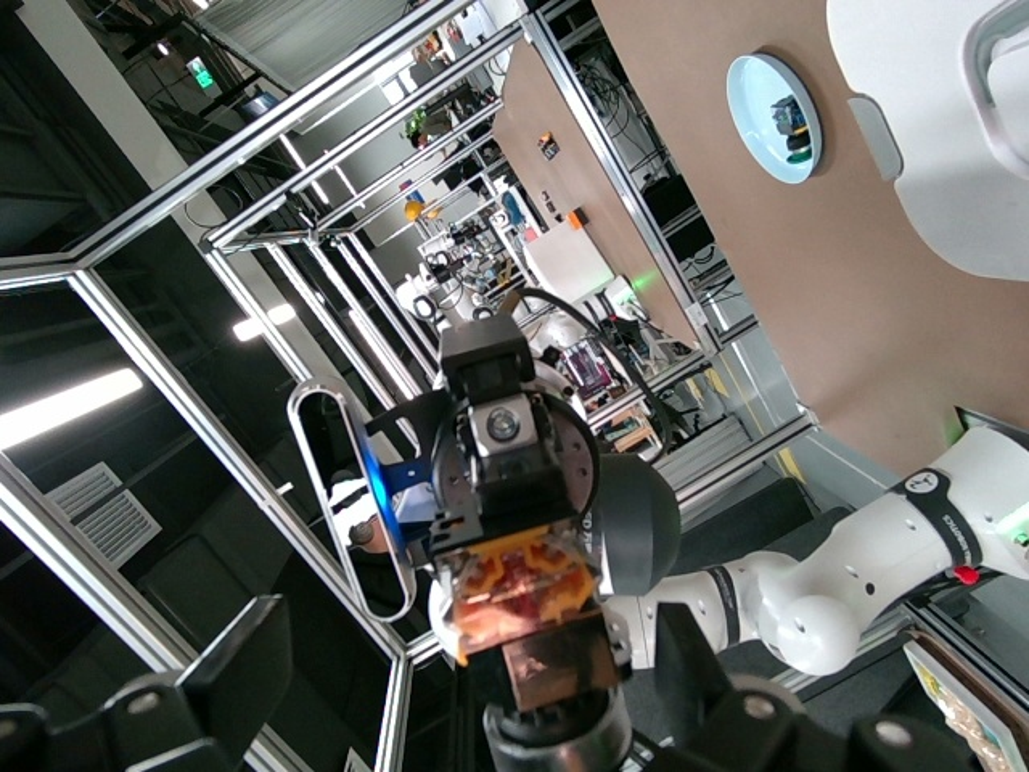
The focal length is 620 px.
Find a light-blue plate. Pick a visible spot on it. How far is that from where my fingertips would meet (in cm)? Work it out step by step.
Where the fingertips would meet: at (477, 615), depth ≈ 16.4 cm
Light-blue plate: at (759, 81), depth ≈ 80.4 cm
Ahead = object depth - fingertip depth = 80.4 - 16.4 = 64.0 cm
Right of the fingertips ≈ 32.5 cm
Down from the fingertips ≈ -46.0 cm
Total distance = sqrt(ahead^2 + right^2 + down^2) = sqrt(64.0^2 + 32.5^2 + (-46.0)^2) = 85.3 cm
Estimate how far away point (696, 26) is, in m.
0.903
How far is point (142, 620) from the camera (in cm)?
93.4
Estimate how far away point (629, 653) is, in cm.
18.9
